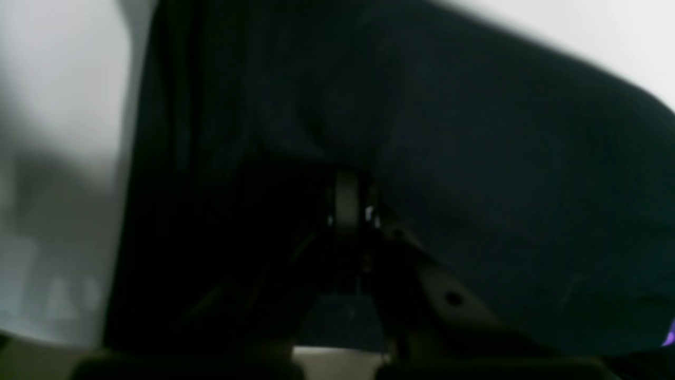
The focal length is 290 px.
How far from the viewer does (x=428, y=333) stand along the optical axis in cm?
6.2

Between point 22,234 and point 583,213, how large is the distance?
0.875 feet

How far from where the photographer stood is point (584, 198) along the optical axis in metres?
0.160

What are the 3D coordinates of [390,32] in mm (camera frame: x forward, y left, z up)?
(120, -20, 67)

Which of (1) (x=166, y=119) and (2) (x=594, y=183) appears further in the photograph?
(2) (x=594, y=183)

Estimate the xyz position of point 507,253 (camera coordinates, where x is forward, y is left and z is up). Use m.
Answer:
(0.159, -0.091, -0.034)

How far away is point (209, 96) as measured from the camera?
10.9cm

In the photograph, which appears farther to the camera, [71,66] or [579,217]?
[579,217]

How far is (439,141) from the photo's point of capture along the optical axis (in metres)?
0.137

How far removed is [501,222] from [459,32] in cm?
9.7

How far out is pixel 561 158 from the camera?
0.499 feet

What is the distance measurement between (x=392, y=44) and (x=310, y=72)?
0.123ft

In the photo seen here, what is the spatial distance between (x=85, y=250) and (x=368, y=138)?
0.419 feet

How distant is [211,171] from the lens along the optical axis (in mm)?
116

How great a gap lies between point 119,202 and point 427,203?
0.136 m

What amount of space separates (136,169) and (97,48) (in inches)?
1.77

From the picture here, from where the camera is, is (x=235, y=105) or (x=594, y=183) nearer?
(x=235, y=105)

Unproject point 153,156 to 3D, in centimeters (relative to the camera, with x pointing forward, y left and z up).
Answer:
(11.6, 7.7, 1.5)

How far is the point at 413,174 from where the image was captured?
0.137m

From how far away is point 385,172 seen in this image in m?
0.133

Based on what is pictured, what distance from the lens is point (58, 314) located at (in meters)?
0.121
